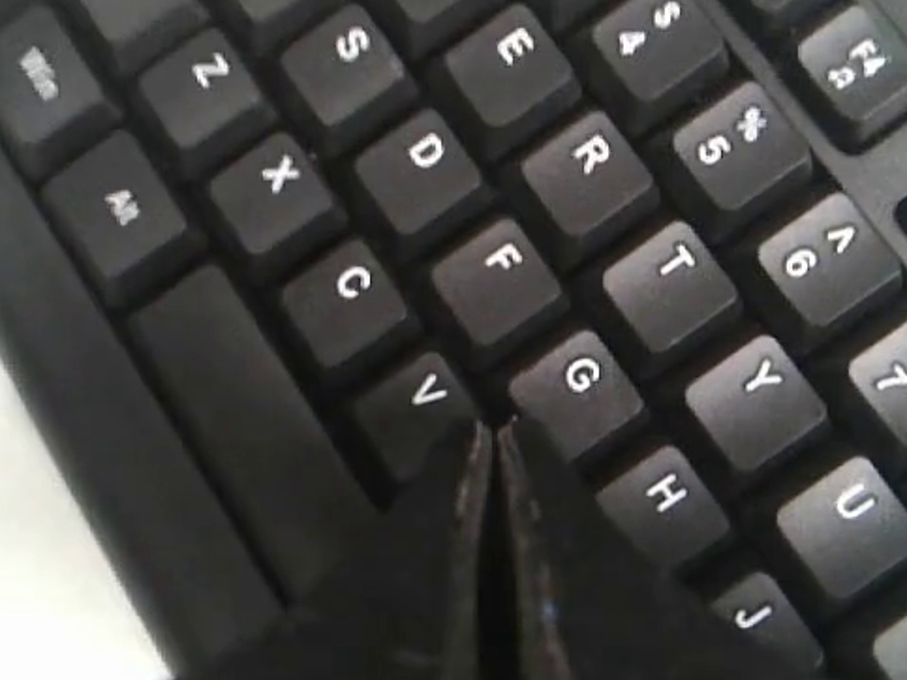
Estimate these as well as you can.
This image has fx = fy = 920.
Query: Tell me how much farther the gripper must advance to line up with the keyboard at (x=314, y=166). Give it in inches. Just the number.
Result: 1.2
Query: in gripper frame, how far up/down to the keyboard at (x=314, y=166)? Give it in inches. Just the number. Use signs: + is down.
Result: -1.7
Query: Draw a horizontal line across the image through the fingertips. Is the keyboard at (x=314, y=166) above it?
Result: yes
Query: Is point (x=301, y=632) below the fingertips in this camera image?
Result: yes
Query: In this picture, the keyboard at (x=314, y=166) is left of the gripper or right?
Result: left
